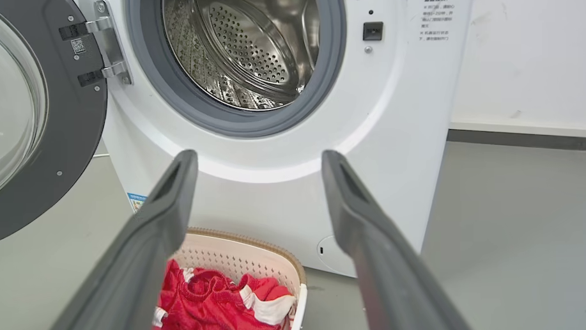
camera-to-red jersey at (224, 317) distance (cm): 51.8
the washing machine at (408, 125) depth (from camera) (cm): 42.6
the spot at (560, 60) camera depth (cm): 85.8
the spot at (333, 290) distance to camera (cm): 65.5
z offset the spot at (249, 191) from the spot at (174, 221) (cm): 48.9
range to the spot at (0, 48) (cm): 35.3
